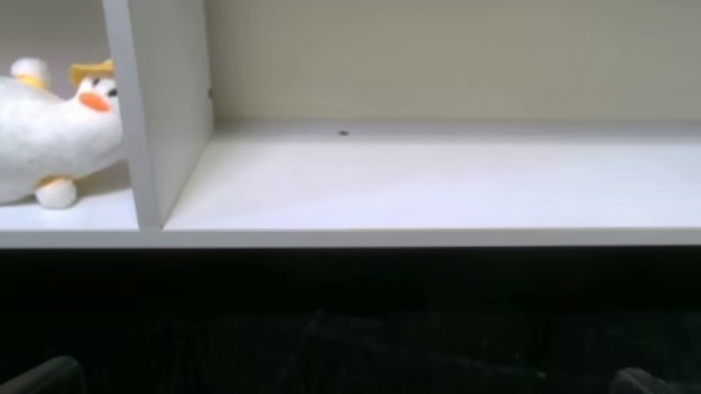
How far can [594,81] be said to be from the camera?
468 mm

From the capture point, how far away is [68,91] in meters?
0.44

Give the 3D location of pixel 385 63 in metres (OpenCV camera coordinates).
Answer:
(0.029, -0.111, 0.455)

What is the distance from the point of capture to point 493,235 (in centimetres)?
30.7

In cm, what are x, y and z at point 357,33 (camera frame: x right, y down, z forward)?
(0.5, -13.3, 44.4)

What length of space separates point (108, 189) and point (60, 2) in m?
0.17

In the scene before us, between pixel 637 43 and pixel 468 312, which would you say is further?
pixel 637 43

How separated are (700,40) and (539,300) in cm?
26.2

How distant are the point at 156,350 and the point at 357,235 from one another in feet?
0.55

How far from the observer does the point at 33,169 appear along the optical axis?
12.36 inches

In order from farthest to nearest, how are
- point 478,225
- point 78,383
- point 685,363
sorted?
point 685,363 → point 478,225 → point 78,383

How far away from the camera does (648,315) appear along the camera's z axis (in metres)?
0.40

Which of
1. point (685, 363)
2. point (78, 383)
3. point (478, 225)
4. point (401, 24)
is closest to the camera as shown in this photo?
point (78, 383)

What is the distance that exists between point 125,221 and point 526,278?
30.5cm

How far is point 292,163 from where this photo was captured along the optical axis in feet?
1.26

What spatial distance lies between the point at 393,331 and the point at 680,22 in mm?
348

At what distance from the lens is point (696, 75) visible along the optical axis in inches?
18.46

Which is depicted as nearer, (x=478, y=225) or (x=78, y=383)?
(x=78, y=383)

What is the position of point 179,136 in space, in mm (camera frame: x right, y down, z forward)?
(-106, -38, 338)

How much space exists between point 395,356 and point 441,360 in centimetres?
3.0

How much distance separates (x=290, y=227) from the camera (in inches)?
11.64

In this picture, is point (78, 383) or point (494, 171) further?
point (494, 171)

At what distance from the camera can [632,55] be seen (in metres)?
0.46
